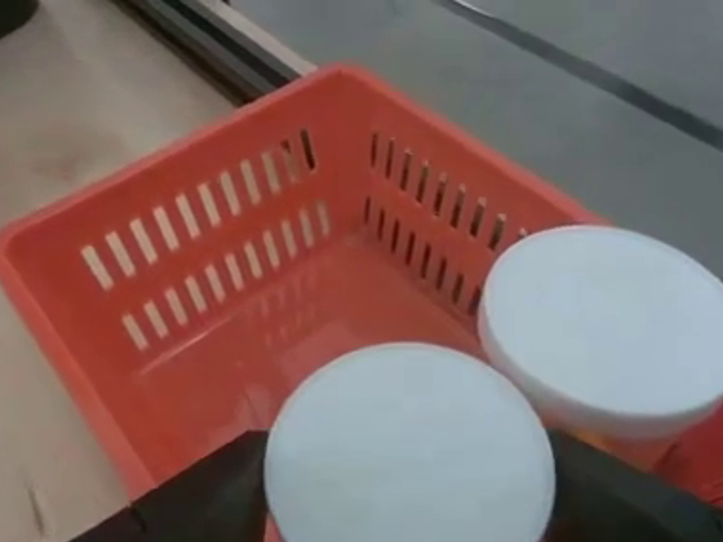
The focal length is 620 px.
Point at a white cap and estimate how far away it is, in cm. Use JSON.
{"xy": [407, 455], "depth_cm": 9.4}
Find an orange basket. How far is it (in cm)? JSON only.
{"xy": [292, 241], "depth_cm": 20.1}
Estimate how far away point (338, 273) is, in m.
0.206
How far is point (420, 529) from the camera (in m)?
0.087
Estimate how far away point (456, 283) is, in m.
0.186
